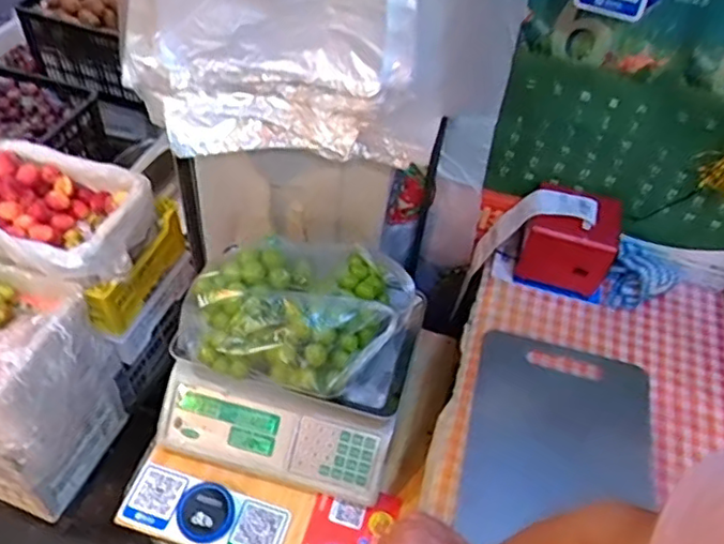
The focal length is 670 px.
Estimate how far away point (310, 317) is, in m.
0.887
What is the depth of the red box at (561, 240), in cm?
102.3
